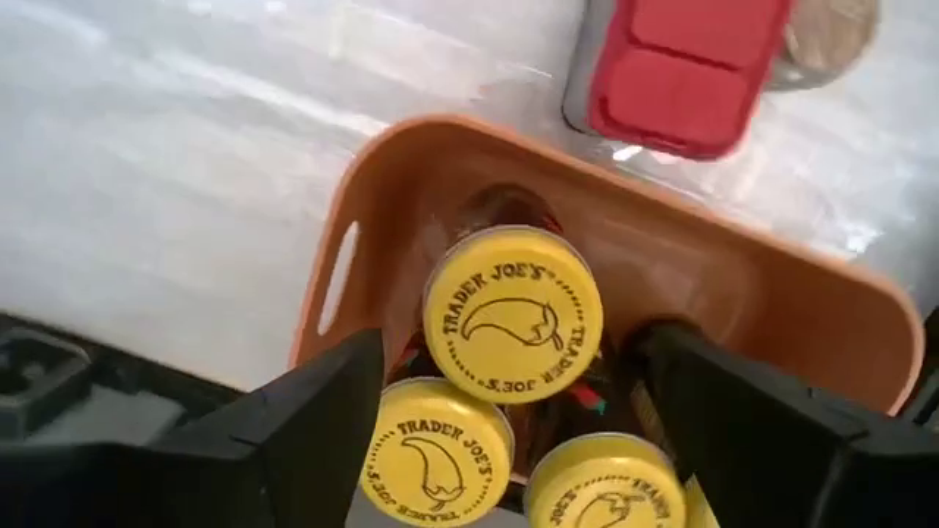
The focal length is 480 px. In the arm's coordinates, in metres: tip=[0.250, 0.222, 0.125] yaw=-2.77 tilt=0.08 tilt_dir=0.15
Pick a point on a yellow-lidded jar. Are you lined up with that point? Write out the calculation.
Yellow-lidded jar: at (512, 311)
Going straight down, the gripper lands at: (521, 305)
Offset right in the picture: about -0.002 m
Offset up in the picture: about -0.002 m
Picture right, in the arm's axes = (cos(yaw), sin(yaw)) = (cos(-2.77), sin(-2.77)) = (-0.932, -0.363)
Picture up, in the arm's axes = (-sin(yaw), cos(yaw)) = (0.363, -0.932)
Move = offset right * picture right + offset up * picture up = -0.002 * (-0.932, -0.363) + (-0.002) * (0.363, -0.932) = (0.001, 0.003) m
New position = tip + move = (0.250, 0.222) + (0.001, 0.003) = (0.251, 0.225) m
Distance to move = sqrt(0.001^2 + 0.003^2) = 0.003 m
Lined up (within 0.02 m)? 0.003 < 0.02, so yes
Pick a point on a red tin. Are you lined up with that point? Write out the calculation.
Red tin: at (690, 66)
Going straight down, the gripper lands at: (521, 305)
Offset right in the picture: about 0.046 m
Offset up in the picture: about 0.061 m
Picture right, in the arm's axes = (cos(yaw), sin(yaw)) = (cos(-2.77), sin(-2.77)) = (-0.932, -0.363)
Picture up, in the arm's axes = (-sin(yaw), cos(yaw)) = (0.363, -0.932)
Move = offset right * picture right + offset up * picture up = 0.046 * (-0.932, -0.363) + 0.061 * (0.363, -0.932) = (-0.021, -0.074) m
New position = tip + move = (0.250, 0.222) + (-0.021, -0.074) = (0.229, 0.148) m
Distance to move = sqrt((-0.021)^2 + (-0.074)^2) = 0.077 m
Lined up (within 0.02 m)? 0.077 >= 0.02, so no
